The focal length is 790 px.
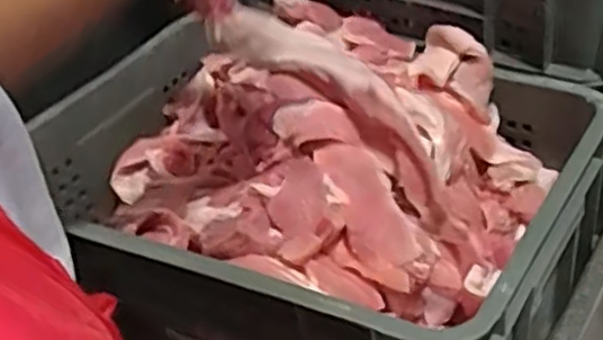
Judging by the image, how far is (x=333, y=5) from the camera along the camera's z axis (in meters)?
0.89

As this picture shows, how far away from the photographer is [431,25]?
81.3 centimetres

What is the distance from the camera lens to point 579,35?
0.74 metres

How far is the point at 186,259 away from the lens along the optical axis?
0.62 m

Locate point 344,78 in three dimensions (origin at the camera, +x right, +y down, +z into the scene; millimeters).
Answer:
(38, -76, 666)

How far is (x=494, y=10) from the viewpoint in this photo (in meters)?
0.80

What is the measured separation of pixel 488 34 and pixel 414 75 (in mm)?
129

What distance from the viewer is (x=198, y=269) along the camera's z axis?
2.031 ft

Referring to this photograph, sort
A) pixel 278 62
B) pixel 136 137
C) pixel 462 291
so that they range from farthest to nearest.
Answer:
pixel 136 137, pixel 278 62, pixel 462 291

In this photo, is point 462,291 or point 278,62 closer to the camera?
point 462,291

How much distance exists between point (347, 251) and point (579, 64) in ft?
1.03

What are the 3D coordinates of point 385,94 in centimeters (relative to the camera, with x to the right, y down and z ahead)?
(7.0, -6.2, 65.0)

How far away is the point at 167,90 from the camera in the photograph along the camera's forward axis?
36.83 inches

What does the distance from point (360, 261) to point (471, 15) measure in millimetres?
292

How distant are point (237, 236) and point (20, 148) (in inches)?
12.18

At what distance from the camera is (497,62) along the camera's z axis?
2.615ft

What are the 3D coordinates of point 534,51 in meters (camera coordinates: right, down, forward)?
(0.237, -0.122, 0.784)

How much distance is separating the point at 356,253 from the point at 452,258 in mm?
98

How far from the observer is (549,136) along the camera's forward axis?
2.529ft

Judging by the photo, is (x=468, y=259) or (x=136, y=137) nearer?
(x=468, y=259)

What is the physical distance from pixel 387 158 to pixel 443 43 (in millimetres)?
208

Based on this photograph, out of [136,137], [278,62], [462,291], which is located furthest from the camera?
[136,137]
